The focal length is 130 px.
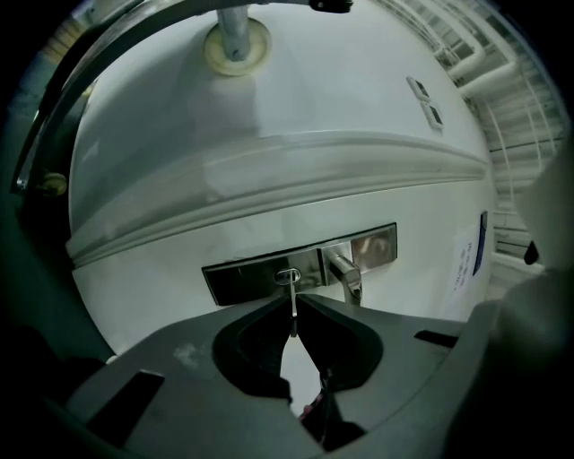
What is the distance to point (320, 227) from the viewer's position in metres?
0.186

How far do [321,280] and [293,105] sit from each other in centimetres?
28.6

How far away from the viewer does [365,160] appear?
194 millimetres

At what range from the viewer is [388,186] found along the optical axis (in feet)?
0.644

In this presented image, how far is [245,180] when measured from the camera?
182 mm

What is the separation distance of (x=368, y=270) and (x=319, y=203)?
0.132m

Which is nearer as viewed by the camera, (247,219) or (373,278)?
(247,219)

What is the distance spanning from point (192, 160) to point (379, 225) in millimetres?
313

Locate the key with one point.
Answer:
(293, 316)

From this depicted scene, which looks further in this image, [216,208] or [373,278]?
[373,278]

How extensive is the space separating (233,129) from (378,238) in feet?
0.931

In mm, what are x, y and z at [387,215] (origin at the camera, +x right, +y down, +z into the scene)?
(164, -22, 196)

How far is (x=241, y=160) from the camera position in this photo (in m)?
0.178

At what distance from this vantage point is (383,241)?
0.625 ft

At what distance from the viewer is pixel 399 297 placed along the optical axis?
0.736ft

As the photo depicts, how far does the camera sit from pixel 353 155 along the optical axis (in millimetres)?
192

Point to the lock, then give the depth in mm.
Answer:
(288,276), 180 mm

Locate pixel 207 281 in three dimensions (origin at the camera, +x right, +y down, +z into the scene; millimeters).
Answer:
(-119, 78, 173)
